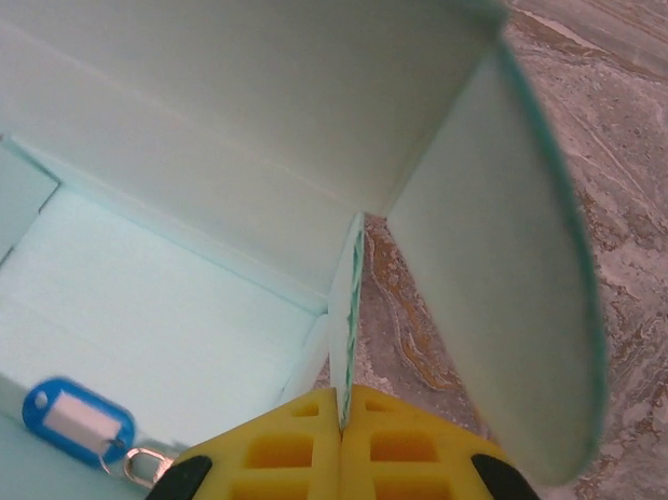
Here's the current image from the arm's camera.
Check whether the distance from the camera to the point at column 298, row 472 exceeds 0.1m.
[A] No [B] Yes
A

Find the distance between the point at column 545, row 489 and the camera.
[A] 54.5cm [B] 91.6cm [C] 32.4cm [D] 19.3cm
D

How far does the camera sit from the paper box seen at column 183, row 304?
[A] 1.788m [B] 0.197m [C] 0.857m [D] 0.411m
B

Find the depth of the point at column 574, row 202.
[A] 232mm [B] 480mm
A

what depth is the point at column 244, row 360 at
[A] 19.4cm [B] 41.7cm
A

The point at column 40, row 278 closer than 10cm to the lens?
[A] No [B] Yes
A

